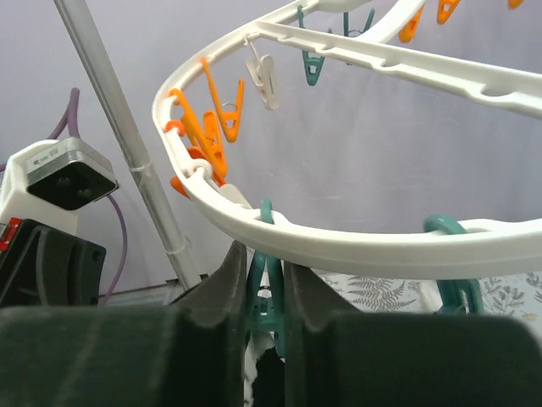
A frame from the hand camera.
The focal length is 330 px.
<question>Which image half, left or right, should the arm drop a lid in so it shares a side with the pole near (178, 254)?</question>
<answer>Left</answer>
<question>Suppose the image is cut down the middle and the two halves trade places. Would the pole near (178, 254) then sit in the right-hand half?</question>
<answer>Yes</answer>
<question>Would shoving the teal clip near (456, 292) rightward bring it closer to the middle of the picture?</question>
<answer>No</answer>
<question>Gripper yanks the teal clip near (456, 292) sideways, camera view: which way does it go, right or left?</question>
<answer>Left</answer>
